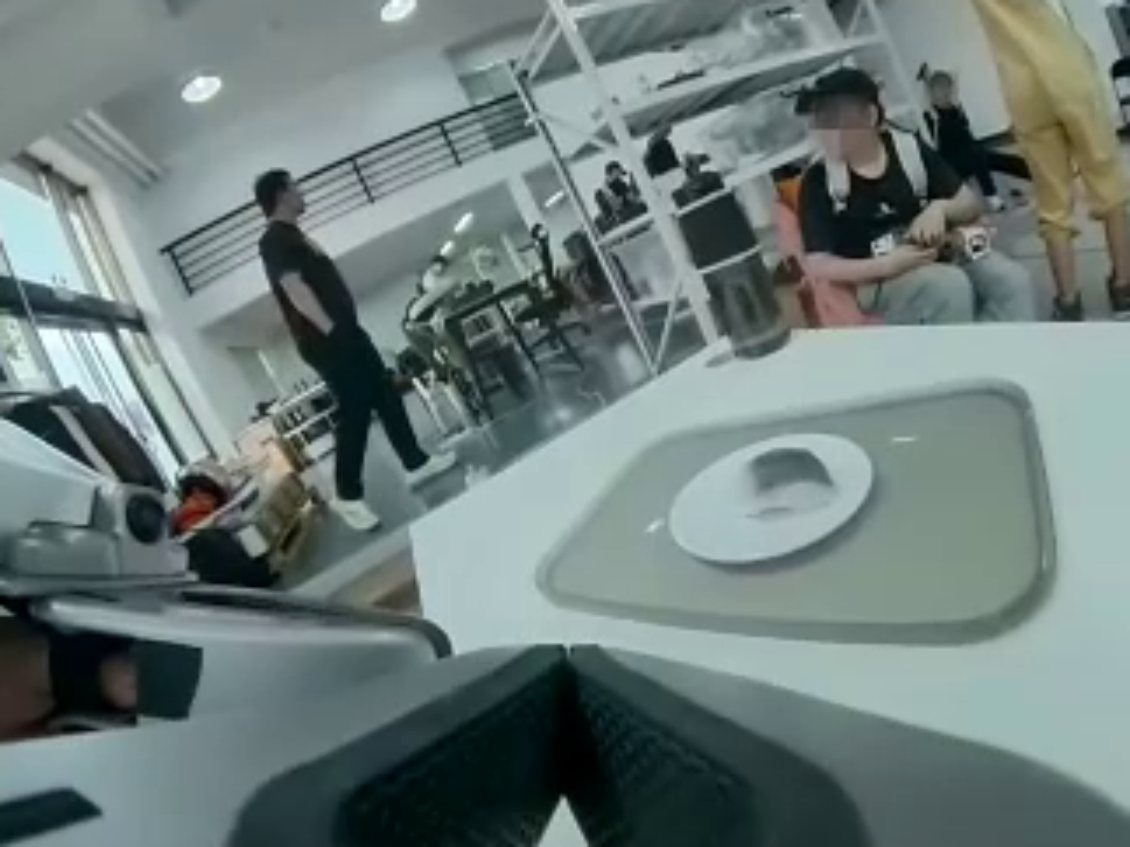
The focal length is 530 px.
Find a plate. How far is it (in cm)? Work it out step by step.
Position in the image: (725, 516)
Edge pixels: (674, 533), (873, 466)
Span in the image = sqrt((873 - 674)^2 + (533 - 466)^2) = 210 px
Physical span ≈ 15.3 cm
Depth = focal length * physical span / span in the image = 530 * 15.3 / 210 = 38.6 cm
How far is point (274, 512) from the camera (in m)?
2.659
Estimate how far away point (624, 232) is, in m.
2.273
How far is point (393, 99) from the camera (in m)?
6.274
